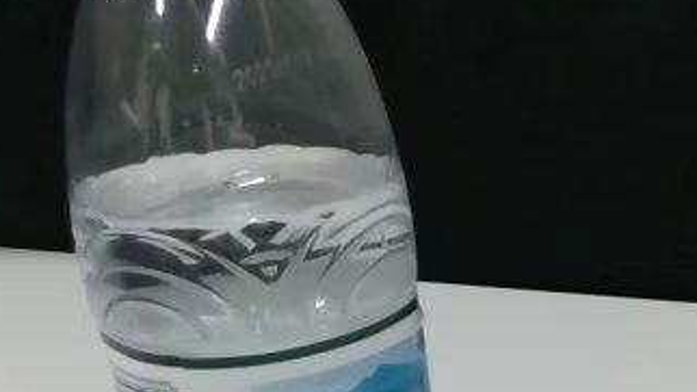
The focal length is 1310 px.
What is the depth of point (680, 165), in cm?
61.2
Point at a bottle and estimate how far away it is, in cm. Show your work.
Position in the image: (241, 211)
Edges: (107, 346), (417, 311)
Span in pixels = √((417 - 107)² + (346 - 311)²) = 312 px
Physical span ≈ 5.8 cm
Distance = focal length × physical span / span in pixels = 1310 × 5.8 / 312 = 24.4 cm
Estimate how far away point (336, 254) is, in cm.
23.5
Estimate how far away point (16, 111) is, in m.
0.718
